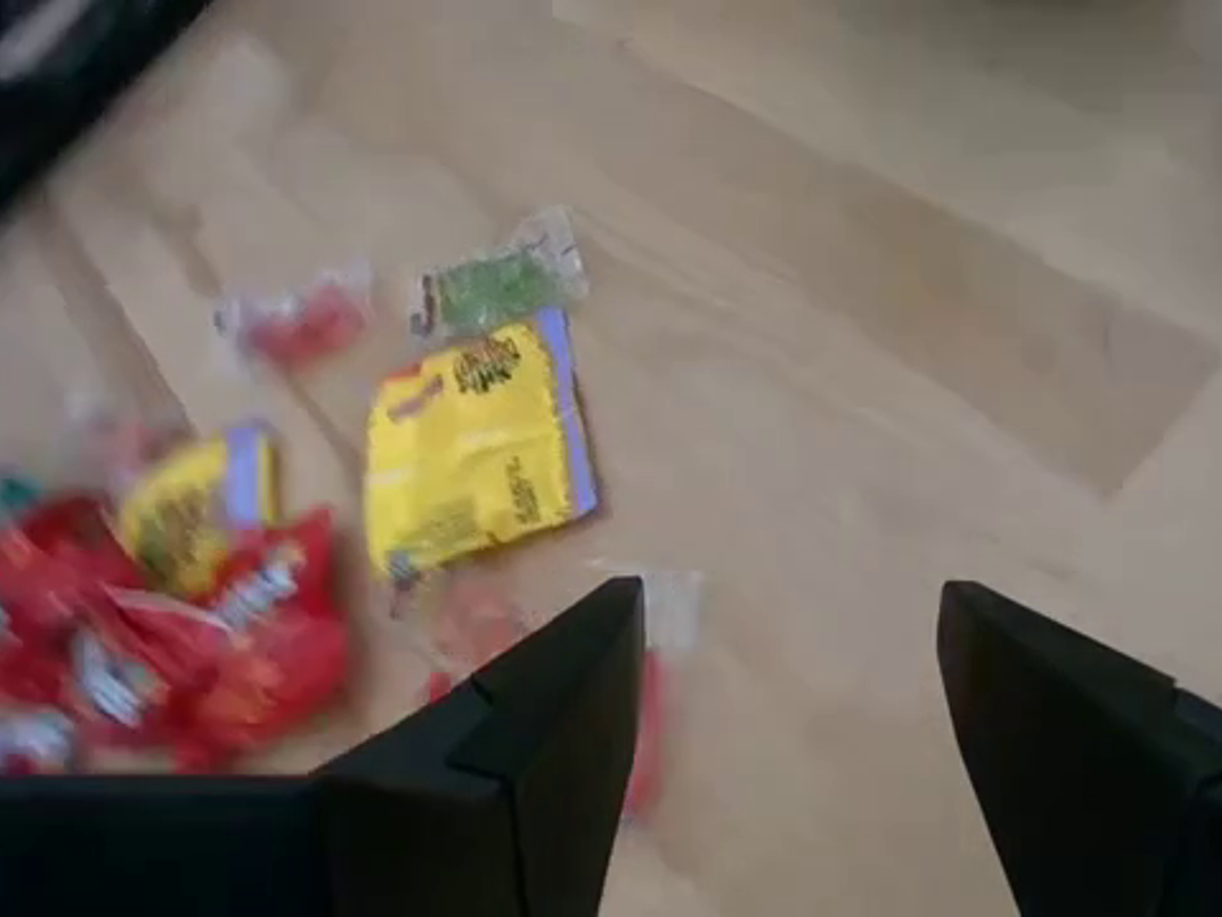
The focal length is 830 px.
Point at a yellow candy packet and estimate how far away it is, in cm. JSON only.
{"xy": [479, 480], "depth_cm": 25.9}
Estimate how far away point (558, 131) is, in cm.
32.8
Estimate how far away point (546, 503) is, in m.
0.25
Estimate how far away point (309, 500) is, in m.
0.30
